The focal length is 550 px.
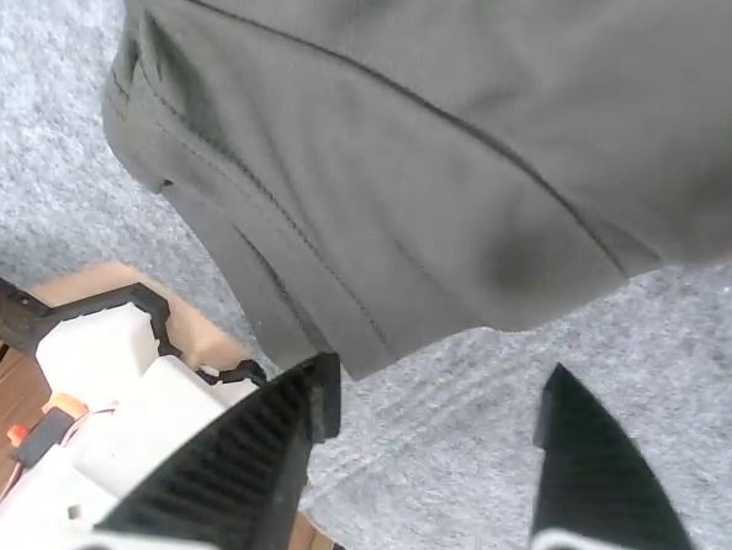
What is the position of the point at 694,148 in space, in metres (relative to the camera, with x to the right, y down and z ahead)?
(0.077, -0.030, 0.129)

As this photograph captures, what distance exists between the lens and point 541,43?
0.413 feet

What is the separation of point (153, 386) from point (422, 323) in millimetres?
99

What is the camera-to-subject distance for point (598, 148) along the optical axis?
0.136m

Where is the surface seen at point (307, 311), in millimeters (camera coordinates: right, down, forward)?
(-21, 13, 198)

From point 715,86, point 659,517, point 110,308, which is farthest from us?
point 110,308

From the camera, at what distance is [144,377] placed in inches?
8.03

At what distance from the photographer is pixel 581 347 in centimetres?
17.3

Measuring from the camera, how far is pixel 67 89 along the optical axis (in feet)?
0.563

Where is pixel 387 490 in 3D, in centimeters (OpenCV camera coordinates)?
(1.0, 9.7, 25.1)

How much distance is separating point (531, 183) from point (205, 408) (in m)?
0.139

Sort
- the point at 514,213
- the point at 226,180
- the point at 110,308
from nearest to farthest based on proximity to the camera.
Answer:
1. the point at 514,213
2. the point at 226,180
3. the point at 110,308

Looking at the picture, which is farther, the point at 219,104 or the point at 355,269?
the point at 355,269

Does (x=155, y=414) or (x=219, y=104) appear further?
(x=155, y=414)

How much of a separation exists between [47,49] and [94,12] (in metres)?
0.023

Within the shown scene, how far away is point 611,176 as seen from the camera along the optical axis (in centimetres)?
13.9

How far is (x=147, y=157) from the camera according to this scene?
0.178 m

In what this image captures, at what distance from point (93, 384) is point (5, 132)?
105 millimetres

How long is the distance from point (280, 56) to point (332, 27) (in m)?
0.017

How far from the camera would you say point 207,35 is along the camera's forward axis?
148 millimetres

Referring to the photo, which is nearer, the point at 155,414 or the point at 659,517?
the point at 659,517

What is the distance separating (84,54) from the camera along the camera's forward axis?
6.41 inches

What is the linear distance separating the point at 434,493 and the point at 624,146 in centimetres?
17.0
